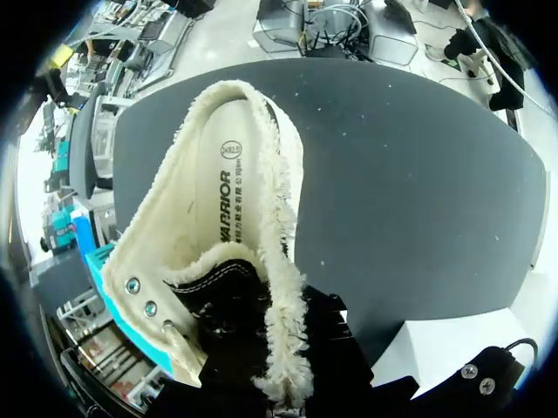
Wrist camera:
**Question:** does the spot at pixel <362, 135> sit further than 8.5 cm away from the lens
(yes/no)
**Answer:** yes

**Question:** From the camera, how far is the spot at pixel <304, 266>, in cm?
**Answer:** The depth is 25.3 cm.

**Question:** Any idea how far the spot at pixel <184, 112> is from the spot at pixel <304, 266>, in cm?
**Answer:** Just about 32.3 cm.

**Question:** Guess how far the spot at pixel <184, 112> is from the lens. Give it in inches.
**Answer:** It's 9.9 in away.

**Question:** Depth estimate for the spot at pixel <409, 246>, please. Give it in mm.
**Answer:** 204 mm.

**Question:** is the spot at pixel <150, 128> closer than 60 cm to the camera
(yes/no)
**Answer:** yes

